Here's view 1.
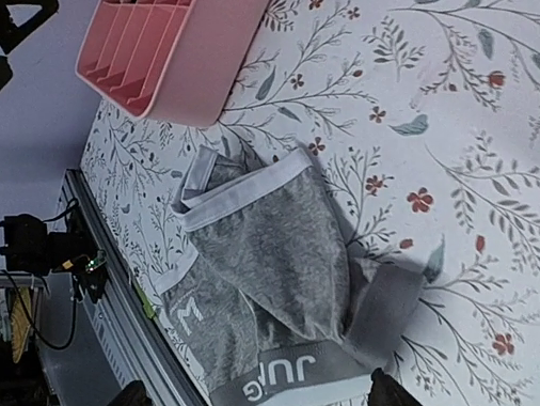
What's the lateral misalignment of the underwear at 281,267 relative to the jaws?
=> right 1.8 cm
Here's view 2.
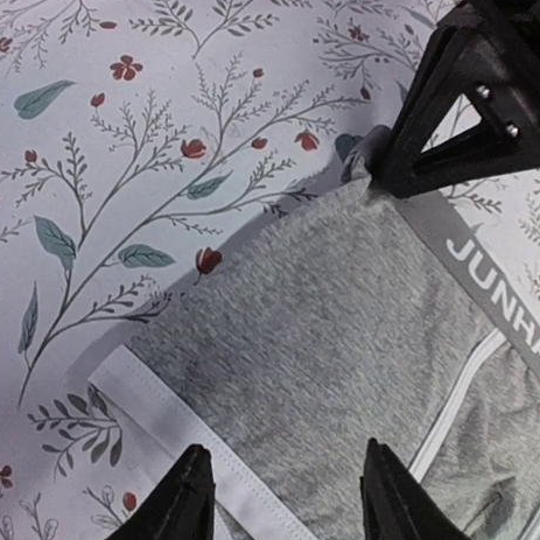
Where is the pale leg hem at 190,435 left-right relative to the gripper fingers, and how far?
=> left 3.8 cm
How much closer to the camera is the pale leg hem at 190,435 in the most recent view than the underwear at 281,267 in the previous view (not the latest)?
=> 12.2 cm
